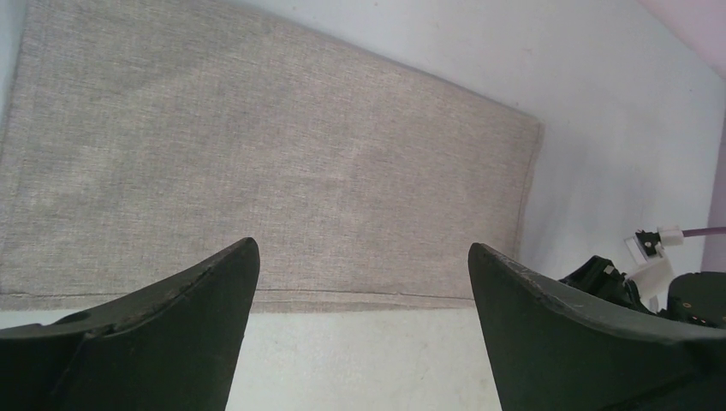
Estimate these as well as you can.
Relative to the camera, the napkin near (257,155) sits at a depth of 31.4 centimeters.
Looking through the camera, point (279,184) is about 32.4 centimeters away.
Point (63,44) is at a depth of 25.1 centimeters.
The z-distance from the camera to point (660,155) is 62.7 centimeters.
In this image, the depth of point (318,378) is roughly 35.2 centimeters.
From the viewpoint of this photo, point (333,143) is 34.6 centimeters away.
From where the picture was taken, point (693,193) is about 68.8 centimeters away.
